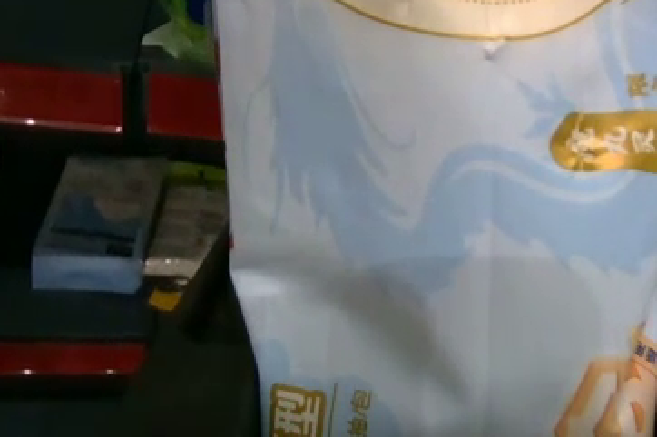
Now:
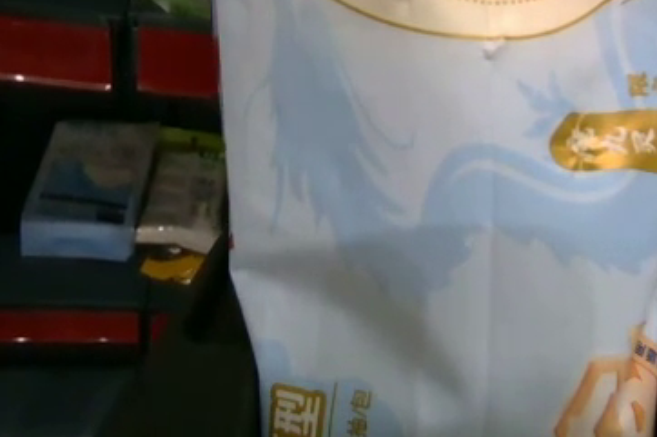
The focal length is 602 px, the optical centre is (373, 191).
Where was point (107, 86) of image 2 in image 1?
[118, 128]
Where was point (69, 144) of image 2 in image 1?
[80, 178]
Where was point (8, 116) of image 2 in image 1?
[21, 153]
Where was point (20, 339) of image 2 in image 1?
[28, 372]
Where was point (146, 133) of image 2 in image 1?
[154, 167]
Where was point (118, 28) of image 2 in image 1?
[129, 73]
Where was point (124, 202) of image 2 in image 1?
[132, 235]
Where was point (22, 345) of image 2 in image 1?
[30, 377]
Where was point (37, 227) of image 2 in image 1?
[48, 261]
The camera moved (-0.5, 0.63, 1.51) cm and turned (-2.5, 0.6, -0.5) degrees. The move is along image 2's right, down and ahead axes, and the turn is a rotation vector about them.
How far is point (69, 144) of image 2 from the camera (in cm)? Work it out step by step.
Match in image 1: (80, 178)
Lens distortion: small
With the camera's turn undone = (80, 178) rotated by (2.5, -0.6, 0.5) degrees = (72, 149)
Disparity in y = 149 - 144 = 5 px, too small to triangulate
Depth ≈ 73.8 cm
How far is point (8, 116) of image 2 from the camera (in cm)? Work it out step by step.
Match in image 1: (21, 153)
Lens distortion: small
With the camera's turn undone = (21, 153) rotated by (2.5, -0.6, 0.5) degrees = (12, 123)
Disparity in y = 123 - 116 = 7 px, too small to triangulate
Depth ≈ 74.9 cm
